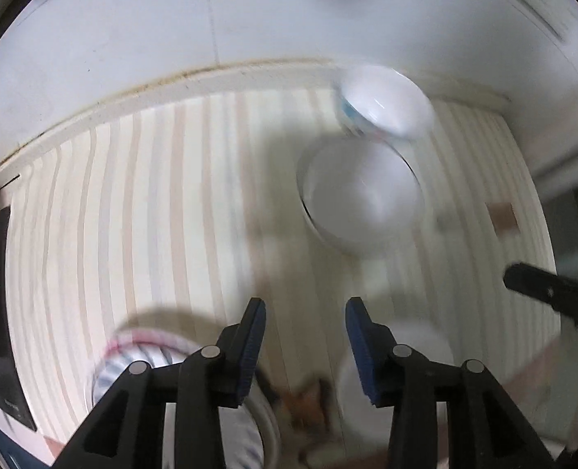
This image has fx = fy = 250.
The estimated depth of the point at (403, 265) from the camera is 0.256m.
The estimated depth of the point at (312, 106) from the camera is 0.299m.
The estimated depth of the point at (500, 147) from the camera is 0.329m.
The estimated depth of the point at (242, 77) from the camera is 0.271m.
